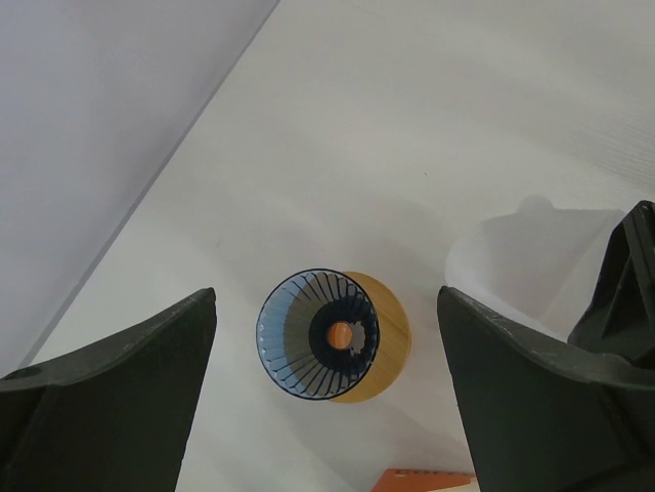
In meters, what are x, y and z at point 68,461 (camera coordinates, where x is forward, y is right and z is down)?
(0.068, -0.045, 0.036)

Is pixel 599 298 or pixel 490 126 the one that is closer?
pixel 599 298

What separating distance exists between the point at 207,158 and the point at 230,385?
352mm

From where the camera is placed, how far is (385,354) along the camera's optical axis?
35.7 cm

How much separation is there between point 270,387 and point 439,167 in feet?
1.20

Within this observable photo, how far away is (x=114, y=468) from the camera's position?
81 millimetres

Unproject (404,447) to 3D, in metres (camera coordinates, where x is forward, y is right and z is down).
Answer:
(0.461, 0.085, 0.229)

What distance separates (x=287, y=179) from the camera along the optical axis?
1.932 ft

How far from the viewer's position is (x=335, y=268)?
53.6cm

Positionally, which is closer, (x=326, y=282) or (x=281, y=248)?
(x=326, y=282)

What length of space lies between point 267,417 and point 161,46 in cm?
53.4

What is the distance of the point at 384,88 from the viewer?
0.58 metres

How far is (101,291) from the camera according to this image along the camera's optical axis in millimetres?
643

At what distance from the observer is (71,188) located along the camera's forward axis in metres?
0.57

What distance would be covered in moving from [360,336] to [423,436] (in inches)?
7.57

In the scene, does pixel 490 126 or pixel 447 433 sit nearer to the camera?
pixel 447 433

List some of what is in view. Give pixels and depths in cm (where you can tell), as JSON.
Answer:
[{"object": "blue ribbed glass cone", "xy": [312, 332]}, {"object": "round wooden disc", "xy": [389, 330], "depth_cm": 36.0}]

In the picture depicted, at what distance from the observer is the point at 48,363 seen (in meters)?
0.08
